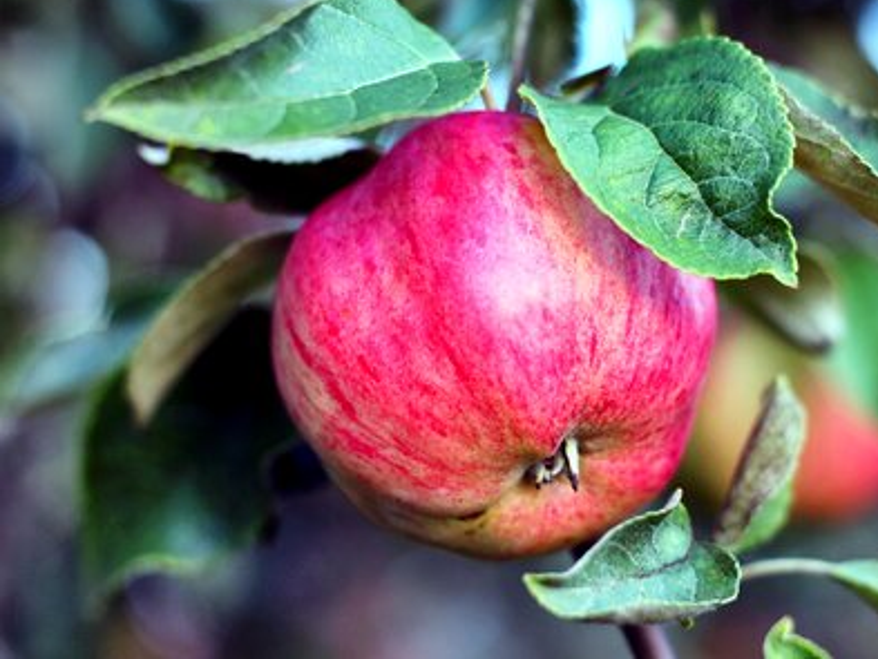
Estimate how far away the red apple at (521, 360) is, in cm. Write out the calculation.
Opposite edges: (322, 203), (648, 504)
Actual size ≈ 6.8 cm
Size in the image = √((648 - 322)² + (504 - 203)²) = 444 px
Focal length ≈ 3490 px
Depth = focal length · actual size / size in the image = 3490 · 6.8 / 444 = 53.5 cm
